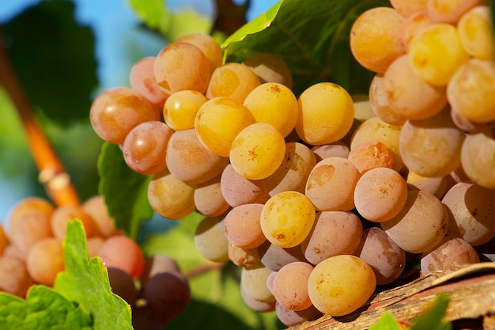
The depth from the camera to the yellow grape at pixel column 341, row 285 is 19.2 centimeters.
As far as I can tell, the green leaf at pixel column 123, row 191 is 26.3 centimeters from the camera.
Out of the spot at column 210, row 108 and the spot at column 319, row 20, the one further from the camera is the spot at column 319, row 20.
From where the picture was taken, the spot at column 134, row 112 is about 22.0 centimeters away.
